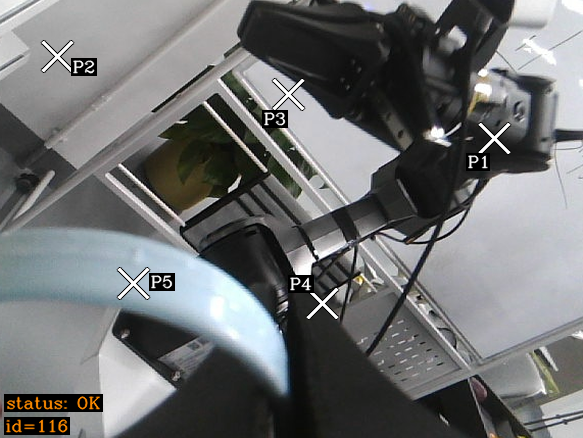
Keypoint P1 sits 0.365m from the camera.
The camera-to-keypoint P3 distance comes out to 1.074m.
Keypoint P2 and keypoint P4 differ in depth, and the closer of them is keypoint P4.
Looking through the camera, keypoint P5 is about 0.070m away.
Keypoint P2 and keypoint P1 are 1.336m apart.
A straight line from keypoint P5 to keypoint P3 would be 1.042m long.
